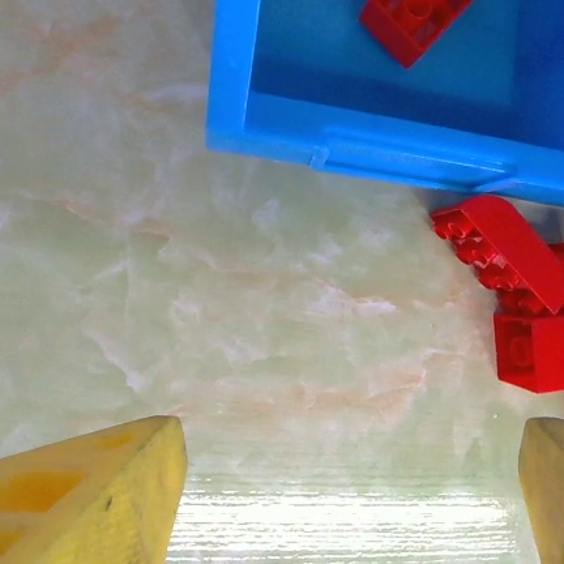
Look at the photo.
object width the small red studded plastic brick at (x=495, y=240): 33mm
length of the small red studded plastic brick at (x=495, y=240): 62mm
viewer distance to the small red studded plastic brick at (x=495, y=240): 214mm
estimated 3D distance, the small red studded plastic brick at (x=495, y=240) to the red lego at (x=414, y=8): 106mm
